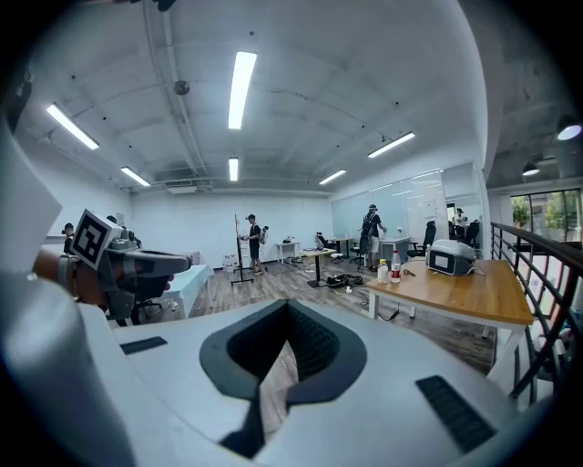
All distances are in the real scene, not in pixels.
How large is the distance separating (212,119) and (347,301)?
440.8 cm

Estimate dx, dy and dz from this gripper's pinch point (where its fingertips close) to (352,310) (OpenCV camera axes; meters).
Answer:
(0.889, 1.072, 1.617)

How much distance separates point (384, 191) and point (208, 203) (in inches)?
239.01

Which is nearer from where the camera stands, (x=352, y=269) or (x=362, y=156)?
(x=352, y=269)

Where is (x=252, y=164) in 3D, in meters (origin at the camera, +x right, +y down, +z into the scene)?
(-1.392, -2.434, 4.611)

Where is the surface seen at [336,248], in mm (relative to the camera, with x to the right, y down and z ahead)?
(1913, 703, 5643)

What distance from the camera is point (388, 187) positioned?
3670 millimetres

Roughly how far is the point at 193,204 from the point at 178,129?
291.2cm

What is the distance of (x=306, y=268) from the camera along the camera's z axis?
13.712ft

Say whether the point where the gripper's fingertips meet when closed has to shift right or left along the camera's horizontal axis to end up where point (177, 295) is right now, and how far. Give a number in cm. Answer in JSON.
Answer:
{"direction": "left", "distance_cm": 99.1}

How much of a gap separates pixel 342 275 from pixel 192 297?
2661 millimetres

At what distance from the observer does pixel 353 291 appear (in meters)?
2.32

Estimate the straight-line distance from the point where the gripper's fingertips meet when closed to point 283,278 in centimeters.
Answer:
355.7

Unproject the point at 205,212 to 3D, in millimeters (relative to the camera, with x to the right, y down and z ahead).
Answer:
(-3113, -686, 4515)

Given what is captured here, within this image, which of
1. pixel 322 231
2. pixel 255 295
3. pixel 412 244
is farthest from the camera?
pixel 322 231

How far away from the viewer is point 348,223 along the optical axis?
535.1cm

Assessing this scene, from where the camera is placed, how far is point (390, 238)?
3.48 metres

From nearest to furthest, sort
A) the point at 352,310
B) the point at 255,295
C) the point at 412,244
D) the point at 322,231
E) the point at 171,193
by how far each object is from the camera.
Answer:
the point at 352,310 → the point at 255,295 → the point at 412,244 → the point at 171,193 → the point at 322,231

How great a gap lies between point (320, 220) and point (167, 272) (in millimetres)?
6198

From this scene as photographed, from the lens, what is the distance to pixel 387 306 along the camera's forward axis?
1623 millimetres

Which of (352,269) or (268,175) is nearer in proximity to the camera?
(352,269)

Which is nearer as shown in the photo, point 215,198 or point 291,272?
point 291,272

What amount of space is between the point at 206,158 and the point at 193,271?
3662 millimetres

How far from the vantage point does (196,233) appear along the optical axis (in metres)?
4.36

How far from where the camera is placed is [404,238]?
121.13 inches

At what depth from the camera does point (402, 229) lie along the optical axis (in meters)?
3.26

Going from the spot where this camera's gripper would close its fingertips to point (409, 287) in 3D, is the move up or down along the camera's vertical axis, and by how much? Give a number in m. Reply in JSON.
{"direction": "down", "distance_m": 0.306}
